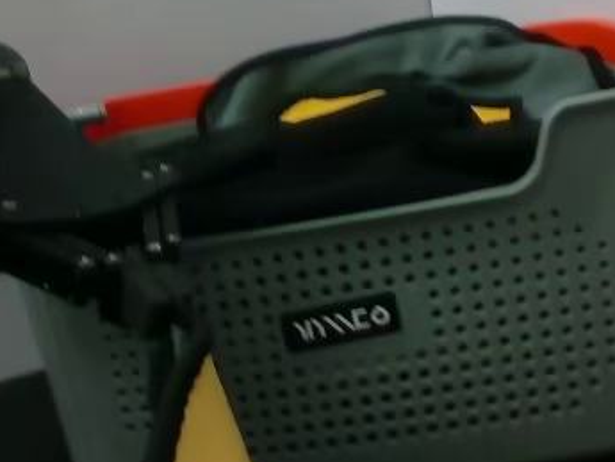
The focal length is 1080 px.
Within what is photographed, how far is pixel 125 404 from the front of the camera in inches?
21.78

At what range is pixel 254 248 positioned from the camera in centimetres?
51.1

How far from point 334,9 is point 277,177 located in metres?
0.331

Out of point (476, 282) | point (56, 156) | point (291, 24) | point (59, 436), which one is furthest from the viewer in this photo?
point (291, 24)

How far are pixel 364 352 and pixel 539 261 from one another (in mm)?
96

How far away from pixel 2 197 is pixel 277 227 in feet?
0.457

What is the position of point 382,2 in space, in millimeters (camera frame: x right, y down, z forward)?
(58, -176, 829)

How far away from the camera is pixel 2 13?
739 millimetres

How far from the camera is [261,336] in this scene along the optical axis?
53.1cm

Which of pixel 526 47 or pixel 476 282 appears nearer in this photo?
pixel 476 282

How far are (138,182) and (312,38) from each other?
40.2cm

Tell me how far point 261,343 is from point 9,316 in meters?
0.320

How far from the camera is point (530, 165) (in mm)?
508

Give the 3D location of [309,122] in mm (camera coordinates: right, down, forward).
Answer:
(1, -54, 534)

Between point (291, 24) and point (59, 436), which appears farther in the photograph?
point (291, 24)

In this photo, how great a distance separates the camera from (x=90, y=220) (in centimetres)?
41.9

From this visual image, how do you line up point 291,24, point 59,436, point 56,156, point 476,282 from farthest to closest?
point 291,24 > point 59,436 > point 476,282 > point 56,156

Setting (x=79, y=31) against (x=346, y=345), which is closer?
(x=346, y=345)

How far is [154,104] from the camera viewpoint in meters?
0.742

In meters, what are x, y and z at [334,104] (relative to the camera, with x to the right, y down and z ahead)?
(0.018, -0.084, 0.710)

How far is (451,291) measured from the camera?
1.727 ft

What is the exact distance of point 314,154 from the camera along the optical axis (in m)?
0.523

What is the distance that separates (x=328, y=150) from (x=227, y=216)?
0.196 feet
